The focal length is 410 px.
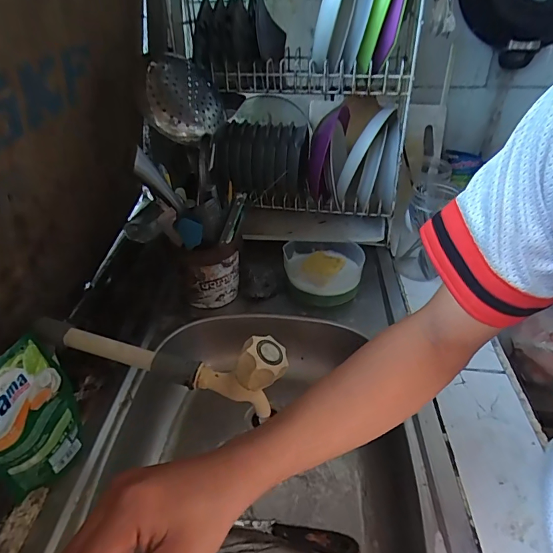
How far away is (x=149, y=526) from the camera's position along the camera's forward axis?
0.23m

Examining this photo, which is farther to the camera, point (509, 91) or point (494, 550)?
point (509, 91)

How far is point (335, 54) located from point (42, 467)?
73.5 centimetres

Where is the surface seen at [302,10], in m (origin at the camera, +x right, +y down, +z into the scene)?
(0.062, -0.639, 0.983)

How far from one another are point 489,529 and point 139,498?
0.39 meters

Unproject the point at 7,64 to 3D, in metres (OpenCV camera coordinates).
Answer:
(-0.310, -0.244, 0.471)

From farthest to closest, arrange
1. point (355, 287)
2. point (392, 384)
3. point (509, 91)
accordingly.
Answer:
1. point (509, 91)
2. point (355, 287)
3. point (392, 384)

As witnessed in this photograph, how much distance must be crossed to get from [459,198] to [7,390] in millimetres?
456

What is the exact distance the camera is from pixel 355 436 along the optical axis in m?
0.33

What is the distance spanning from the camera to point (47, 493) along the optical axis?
460 millimetres

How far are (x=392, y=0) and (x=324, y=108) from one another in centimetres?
46.6

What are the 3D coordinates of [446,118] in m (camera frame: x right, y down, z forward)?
(0.443, -0.412, 1.064)

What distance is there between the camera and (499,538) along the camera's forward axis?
1.409 ft

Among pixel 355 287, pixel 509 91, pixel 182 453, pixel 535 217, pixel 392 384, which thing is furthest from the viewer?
pixel 509 91

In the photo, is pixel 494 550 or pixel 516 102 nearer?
pixel 494 550

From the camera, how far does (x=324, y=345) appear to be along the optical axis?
0.77 metres

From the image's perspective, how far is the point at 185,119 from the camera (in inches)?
25.24

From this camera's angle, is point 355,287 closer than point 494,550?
No

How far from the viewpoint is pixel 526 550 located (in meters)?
0.42

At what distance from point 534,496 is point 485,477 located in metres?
0.05

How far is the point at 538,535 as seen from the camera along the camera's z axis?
431mm

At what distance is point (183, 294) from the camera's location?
2.345 feet

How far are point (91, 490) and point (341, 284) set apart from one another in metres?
0.48
